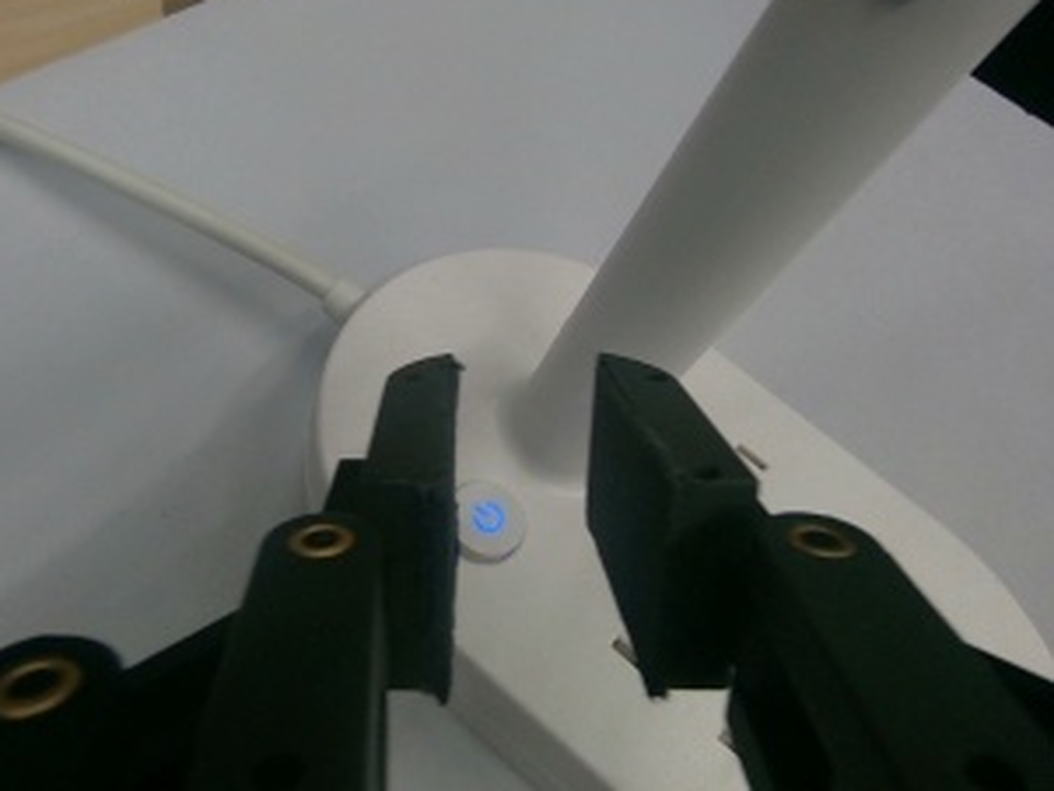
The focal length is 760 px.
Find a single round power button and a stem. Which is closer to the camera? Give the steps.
Single round power button: at (491, 523), depth ≈ 14.4 cm
Stem: at (744, 176), depth ≈ 9.2 cm
Comparison: 9.2 < 14.4
Answer: stem
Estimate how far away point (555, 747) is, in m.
0.132
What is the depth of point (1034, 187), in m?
0.320
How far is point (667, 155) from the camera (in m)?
0.270
